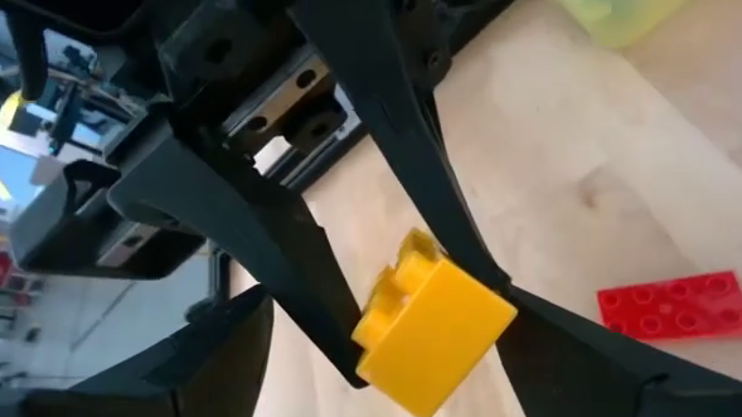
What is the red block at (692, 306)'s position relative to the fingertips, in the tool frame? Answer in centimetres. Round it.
Right 16cm, then down 5cm, then forward 9cm.

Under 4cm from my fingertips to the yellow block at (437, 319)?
Yes.

